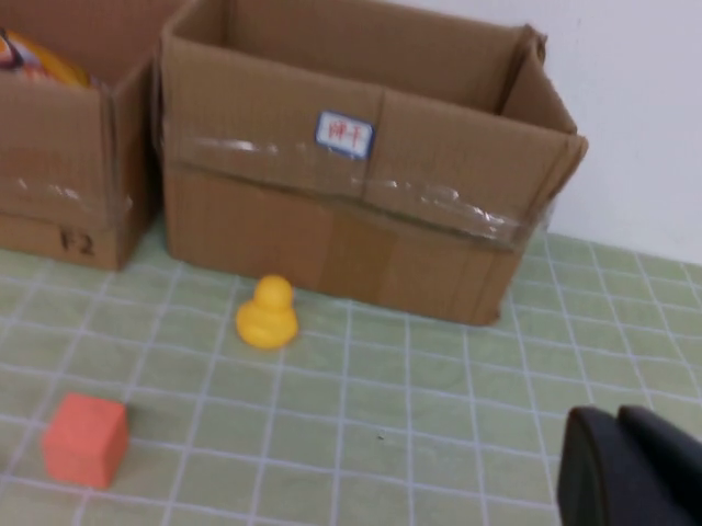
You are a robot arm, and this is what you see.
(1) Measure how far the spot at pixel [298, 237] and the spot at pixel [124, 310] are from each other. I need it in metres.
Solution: approximately 0.144 m
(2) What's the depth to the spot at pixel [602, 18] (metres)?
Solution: approximately 0.579 m
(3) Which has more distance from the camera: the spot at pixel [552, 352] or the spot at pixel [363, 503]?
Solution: the spot at pixel [552, 352]
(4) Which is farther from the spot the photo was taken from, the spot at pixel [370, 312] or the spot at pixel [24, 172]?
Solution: the spot at pixel [370, 312]
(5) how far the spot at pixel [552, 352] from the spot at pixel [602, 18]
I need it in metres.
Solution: approximately 0.292 m
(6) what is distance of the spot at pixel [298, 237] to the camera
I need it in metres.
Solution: approximately 0.529 m
